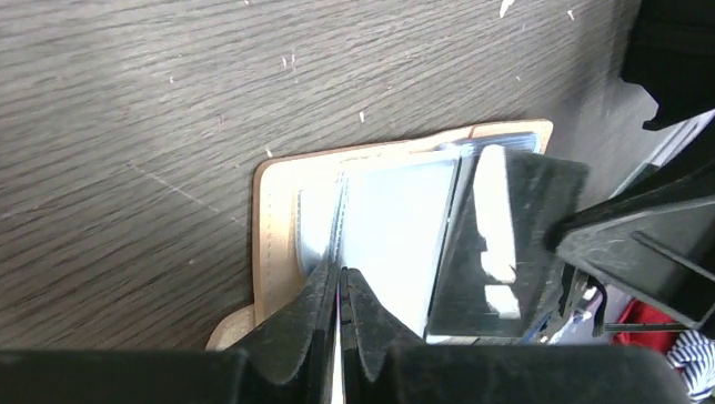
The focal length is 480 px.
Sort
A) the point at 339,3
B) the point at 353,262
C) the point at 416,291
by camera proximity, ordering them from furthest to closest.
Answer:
the point at 416,291, the point at 353,262, the point at 339,3

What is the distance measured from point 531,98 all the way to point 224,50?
167 millimetres

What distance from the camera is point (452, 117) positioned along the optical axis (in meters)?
0.180

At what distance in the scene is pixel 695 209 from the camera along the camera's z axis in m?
0.209

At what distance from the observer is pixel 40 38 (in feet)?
0.251

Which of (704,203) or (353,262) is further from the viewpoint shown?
(704,203)

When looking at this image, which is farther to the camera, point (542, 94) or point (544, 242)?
point (542, 94)

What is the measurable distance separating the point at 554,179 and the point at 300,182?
0.398ft

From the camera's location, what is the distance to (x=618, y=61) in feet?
1.001

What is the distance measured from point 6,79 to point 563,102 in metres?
0.250

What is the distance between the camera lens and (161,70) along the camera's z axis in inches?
3.67

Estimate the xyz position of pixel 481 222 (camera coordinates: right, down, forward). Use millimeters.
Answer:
(50, 8, 196)

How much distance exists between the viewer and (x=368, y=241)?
15.9 cm

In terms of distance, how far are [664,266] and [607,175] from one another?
18.8cm

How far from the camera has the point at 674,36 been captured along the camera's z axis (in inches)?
11.28

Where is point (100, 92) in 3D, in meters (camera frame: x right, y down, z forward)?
(-0.047, -0.020, 0.086)

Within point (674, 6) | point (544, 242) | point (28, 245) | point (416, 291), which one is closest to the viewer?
point (28, 245)

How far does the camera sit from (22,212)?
83 mm

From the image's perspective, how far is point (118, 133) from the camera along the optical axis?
9.1 centimetres

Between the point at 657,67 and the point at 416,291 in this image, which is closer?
the point at 416,291

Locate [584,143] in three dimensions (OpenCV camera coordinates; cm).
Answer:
(14.4, -3.7, 31.0)

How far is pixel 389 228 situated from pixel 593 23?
0.173 m
